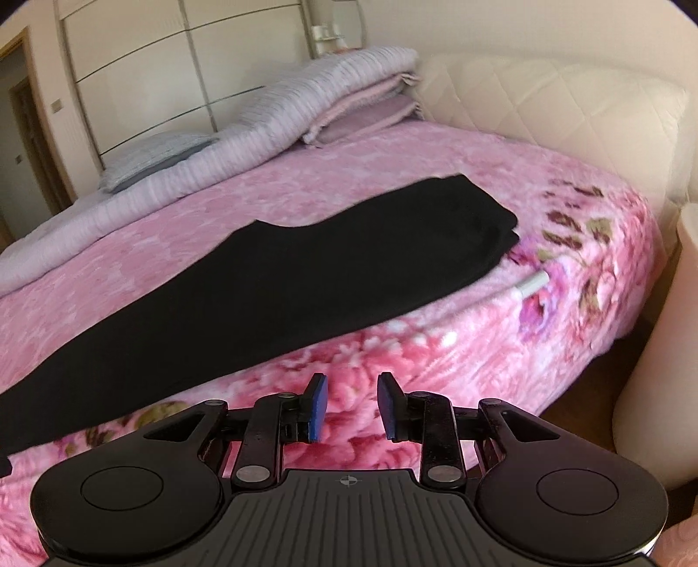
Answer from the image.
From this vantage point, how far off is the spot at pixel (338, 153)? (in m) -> About 0.840 meters.
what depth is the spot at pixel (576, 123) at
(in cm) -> Maybe 53.1 centimeters.
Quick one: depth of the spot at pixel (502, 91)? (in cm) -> Looks like 69.1 centimeters.
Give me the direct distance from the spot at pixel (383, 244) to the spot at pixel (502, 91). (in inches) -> About 28.1 inches.
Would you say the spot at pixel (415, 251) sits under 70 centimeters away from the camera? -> Yes.
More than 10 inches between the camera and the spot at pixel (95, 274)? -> Yes.
